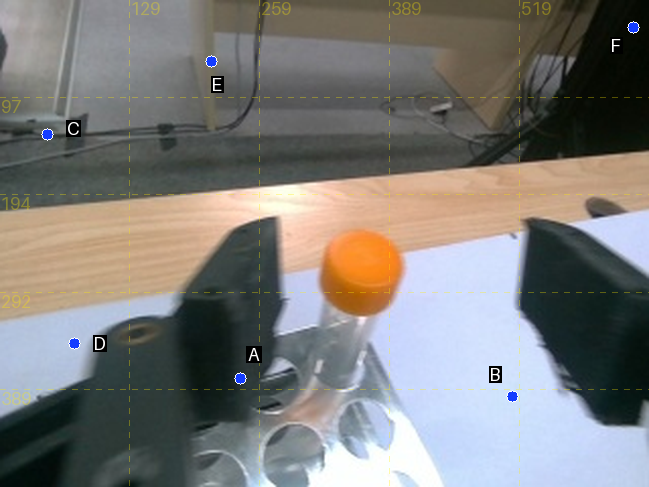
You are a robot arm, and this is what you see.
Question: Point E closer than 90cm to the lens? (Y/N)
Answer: N

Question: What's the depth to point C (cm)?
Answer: 140.7

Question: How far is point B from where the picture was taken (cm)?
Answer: 23.3

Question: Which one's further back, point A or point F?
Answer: point F

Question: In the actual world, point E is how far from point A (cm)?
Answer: 147.3

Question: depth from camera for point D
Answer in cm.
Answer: 22.1

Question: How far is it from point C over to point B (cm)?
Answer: 156.5

